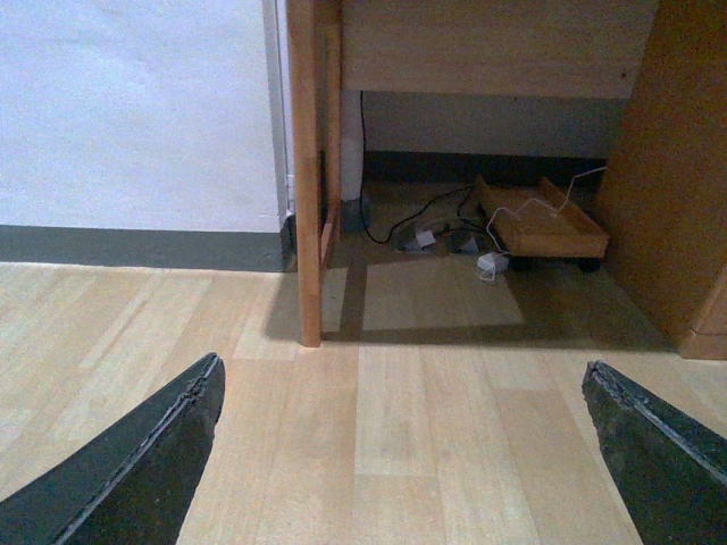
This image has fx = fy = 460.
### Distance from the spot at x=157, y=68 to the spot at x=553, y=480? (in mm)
About 1035mm

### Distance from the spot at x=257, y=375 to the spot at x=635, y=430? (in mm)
About 792mm

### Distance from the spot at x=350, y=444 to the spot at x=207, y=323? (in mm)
About 435mm

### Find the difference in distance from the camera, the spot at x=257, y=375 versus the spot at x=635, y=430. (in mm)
About 740mm

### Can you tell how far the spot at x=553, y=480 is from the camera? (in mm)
About 643mm

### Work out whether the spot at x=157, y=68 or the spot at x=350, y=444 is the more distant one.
The spot at x=157, y=68

